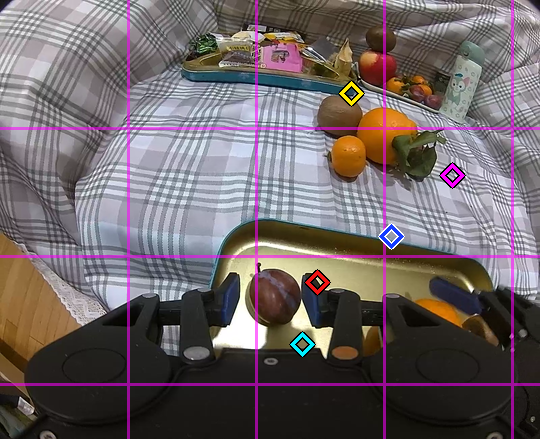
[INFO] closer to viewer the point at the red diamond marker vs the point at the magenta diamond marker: The point at the red diamond marker
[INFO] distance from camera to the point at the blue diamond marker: 228 millimeters
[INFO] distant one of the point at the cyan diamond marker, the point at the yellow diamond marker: The point at the yellow diamond marker
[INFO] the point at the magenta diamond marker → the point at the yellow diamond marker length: 211 millimeters
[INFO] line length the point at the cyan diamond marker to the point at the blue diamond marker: 133 millimeters
